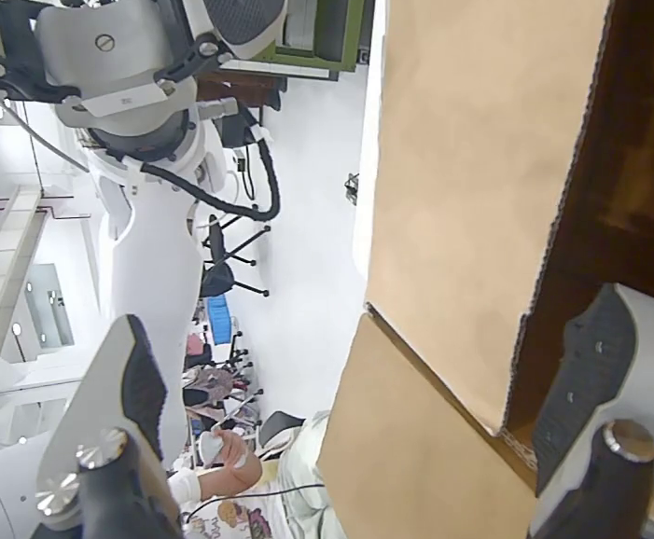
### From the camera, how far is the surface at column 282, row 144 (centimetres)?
Roughly 281.8 cm from the viewpoint.

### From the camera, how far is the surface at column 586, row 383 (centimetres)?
About 8.0 cm from the camera.

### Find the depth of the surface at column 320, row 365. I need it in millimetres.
Maybe 2590 mm.

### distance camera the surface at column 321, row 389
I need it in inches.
The depth is 102.2 in.

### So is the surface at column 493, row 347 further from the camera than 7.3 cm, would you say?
Yep

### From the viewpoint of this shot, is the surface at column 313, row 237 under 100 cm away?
Nope

